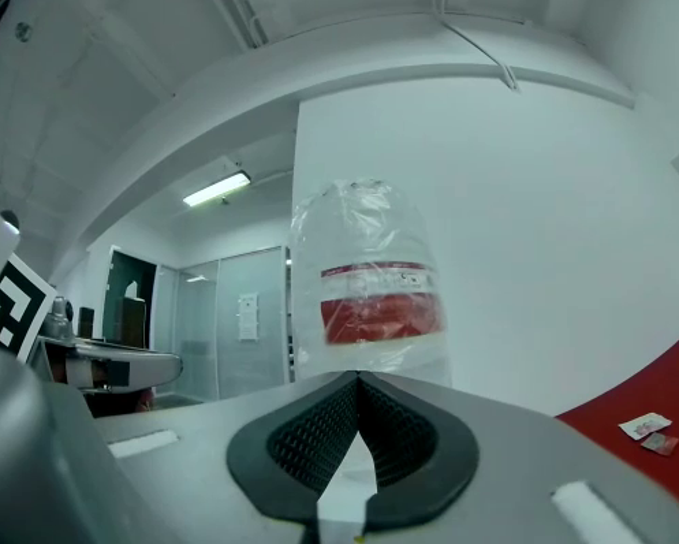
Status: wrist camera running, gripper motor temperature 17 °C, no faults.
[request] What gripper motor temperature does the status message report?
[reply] The status message reports a gripper motor temperature of 17 °C.
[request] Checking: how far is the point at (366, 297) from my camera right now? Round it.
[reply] about 24 cm
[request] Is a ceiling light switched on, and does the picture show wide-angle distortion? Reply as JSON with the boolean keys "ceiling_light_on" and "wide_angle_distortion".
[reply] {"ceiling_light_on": true, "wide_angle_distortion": true}
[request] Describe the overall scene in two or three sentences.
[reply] A dark gripper with textured inner surfaces points toward a clear plastic-wrapped item with a red and white label, standing on a grey surface. Behind it are a plain white wall and, to the left, glass partitions and a lit ceiling lamp. A red surface with a couple of small packets on it is visible at the right edge.
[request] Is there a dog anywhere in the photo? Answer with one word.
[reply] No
